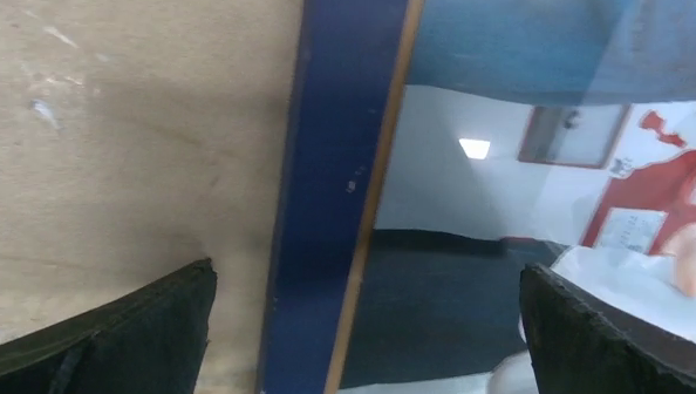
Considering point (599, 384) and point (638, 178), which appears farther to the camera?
point (638, 178)

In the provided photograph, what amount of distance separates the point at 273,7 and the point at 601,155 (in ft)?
0.355

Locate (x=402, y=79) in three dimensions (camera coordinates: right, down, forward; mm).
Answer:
(14, -30, 129)

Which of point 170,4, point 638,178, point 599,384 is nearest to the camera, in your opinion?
point 599,384

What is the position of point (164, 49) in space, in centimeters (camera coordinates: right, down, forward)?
(-4.2, -3.4, 12.0)

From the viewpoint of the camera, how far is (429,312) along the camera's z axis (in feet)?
0.569

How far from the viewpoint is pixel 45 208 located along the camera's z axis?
135 mm

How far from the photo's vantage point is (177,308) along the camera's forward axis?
4.88 inches

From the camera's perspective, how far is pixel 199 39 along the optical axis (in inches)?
4.71

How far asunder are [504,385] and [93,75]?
0.588 ft

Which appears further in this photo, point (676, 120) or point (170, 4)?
point (676, 120)

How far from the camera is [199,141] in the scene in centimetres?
13.2

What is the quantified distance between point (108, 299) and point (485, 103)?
12.2cm

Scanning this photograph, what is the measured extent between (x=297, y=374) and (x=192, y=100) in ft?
0.320

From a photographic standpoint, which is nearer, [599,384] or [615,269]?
[599,384]

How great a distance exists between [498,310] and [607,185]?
0.058 meters

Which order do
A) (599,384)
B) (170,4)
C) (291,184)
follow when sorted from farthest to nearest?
(291,184) > (170,4) > (599,384)

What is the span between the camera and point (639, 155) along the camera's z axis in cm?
15.4

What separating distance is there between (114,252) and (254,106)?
0.190 ft

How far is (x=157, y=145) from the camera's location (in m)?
0.131

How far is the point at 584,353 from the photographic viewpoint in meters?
0.096

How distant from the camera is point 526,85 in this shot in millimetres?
137

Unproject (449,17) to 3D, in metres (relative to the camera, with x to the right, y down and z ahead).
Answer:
(0.025, -0.045, 0.123)
